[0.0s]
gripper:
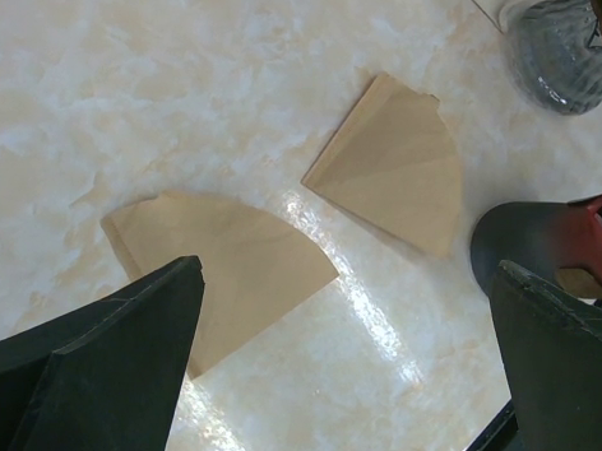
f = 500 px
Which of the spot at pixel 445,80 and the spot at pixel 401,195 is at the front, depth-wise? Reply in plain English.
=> The nearer one is the spot at pixel 401,195.
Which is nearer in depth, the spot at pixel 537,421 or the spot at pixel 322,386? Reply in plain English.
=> The spot at pixel 537,421 is the nearer one.
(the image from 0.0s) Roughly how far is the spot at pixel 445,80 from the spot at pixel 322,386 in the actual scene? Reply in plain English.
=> I'd say 26.6 cm.
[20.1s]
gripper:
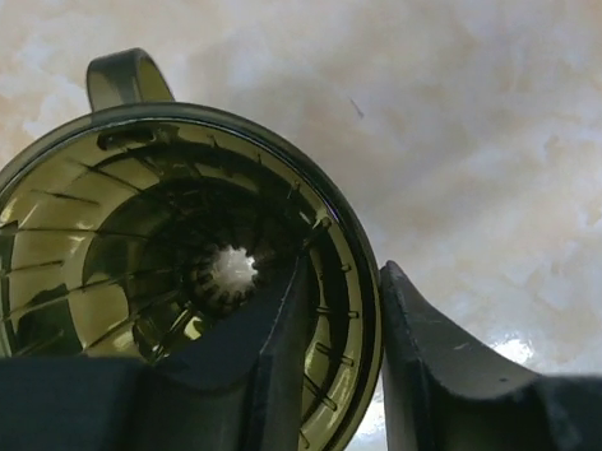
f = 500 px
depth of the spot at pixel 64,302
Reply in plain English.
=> 15.1 cm.
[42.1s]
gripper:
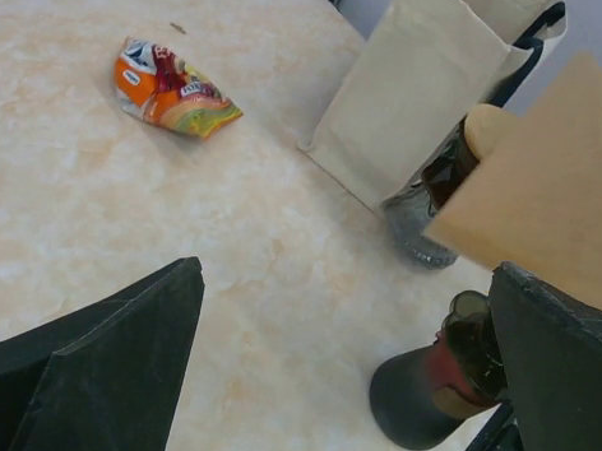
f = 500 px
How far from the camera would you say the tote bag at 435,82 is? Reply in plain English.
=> I'd say 50.7 cm.
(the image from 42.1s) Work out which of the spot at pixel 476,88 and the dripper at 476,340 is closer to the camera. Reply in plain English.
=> The dripper at 476,340 is the nearer one.
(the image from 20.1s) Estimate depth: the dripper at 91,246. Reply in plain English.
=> Around 15.4 cm.
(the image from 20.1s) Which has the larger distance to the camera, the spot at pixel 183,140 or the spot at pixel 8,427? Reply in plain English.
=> The spot at pixel 183,140, by depth.
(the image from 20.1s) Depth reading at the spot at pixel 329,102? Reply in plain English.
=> Somewhere near 18.8 cm.
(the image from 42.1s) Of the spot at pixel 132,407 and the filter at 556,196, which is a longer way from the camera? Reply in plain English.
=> The filter at 556,196 sits farther back.
